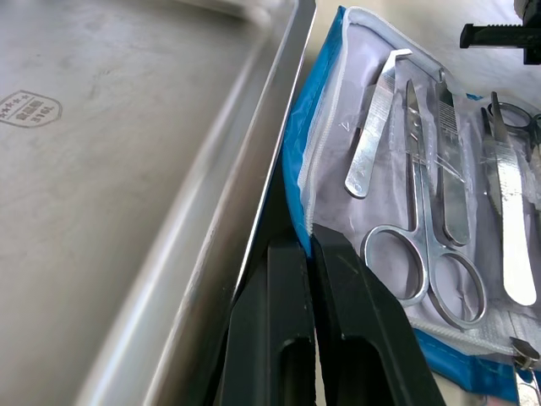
[request] What's the z-distance of pixel (359, 74) from the camera, in centimeters?
[reply] 15 centimeters
[request] Give me the depth of pixel (30, 249). In centimeters, please.
[reply] 10 centimeters
[request] Let me check the distance from pixel (12, 227) to pixel (132, 275). In centimeters, please.
[reply] 4 centimeters
[request] Work out how far pixel (12, 227) is from the camera's viewpoint. In centimeters, please.
[reply] 10 centimeters
[request] Pixel (477, 366) — depth, in centimeters?
[reply] 10 centimeters
[request] Is pixel (27, 144) or is pixel (132, 275) the farther one from the camera?
[reply] Pixel (27, 144)
